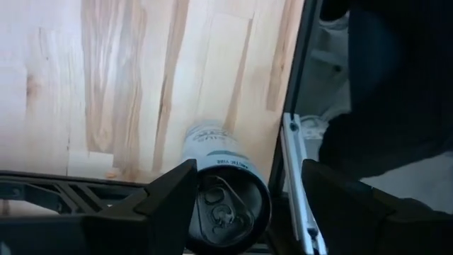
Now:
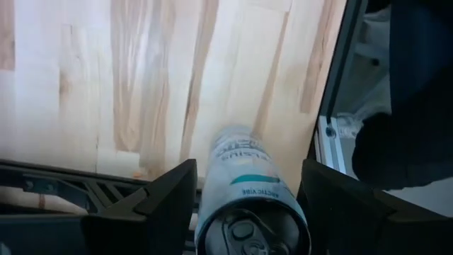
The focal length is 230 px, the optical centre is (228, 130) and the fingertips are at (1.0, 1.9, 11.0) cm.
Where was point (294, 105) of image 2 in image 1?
[261, 103]
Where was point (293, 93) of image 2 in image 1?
[259, 91]
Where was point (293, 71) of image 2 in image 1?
[258, 73]
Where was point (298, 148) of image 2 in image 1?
[266, 142]
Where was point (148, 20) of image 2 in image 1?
[120, 22]
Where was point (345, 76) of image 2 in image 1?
[305, 75]
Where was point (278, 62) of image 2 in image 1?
[244, 65]
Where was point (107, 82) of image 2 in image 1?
[79, 84]
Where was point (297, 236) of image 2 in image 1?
[260, 205]
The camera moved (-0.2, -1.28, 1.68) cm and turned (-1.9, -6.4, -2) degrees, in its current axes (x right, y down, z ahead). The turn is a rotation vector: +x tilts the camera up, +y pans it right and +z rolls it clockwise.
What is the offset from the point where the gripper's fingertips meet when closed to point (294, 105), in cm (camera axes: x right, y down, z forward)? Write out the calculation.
Match in image 1: (261, 103)
Lens distortion: small
Without the rotation = (261, 103) rotated by (1.9, 6.4, 2) degrees = (289, 96)
Shift in y = 96 − 105 = -9 px, too small to triangulate
Depth by eye ≈ 27.7 cm
Right of the camera = (x − centre x) × depth ÷ focal length = (294 − 228) × 27.7 ÷ 230 = 7.9 cm
Down from the camera = (y − centre y) × depth ÷ focal length = (105 − 130) × 27.7 ÷ 230 = -3.0 cm
From the fingertips = (right, down, depth) − fingertips = (7.9, -3.0, 27.7) − (1.0, 1.9, 11.0) = (6.9, -4.9, 16.7) cm
Between the fingers? no
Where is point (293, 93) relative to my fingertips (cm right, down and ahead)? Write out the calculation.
Match in image 1: (259, 91)
Lens distortion: small
Without the rotation = (259, 91) rotated by (1.9, 6.4, 2) degrees = (287, 84)
Shift in y = 84 − 93 = -9 px, too small to triangulate
Depth by eye ≈ 27.3 cm
Right of the camera = (x − centre x) × depth ÷ focal length = (293 − 228) × 27.3 ÷ 230 = 7.7 cm
Down from the camera = (y − centre y) × depth ÷ focal length = (93 − 130) × 27.3 ÷ 230 = -4.4 cm
From the fingertips = (right, down, depth) − fingertips = (7.7, -4.4, 27.3) − (1.0, 1.9, 11.0) = (6.7, -6.3, 16.3) cm
Between the fingers? no
